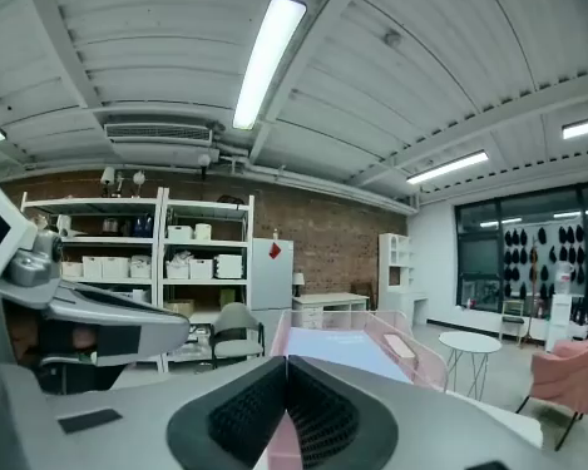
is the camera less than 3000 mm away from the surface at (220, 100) Yes
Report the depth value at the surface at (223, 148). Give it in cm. The depth of the surface at (223, 148) is 235.9 cm.
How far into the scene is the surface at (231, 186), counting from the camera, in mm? The camera sees the surface at (231, 186) at a depth of 2813 mm.
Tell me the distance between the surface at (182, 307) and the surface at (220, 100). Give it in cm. The surface at (182, 307) and the surface at (220, 100) are 229.2 cm apart.
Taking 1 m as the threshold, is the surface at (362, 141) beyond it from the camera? Yes
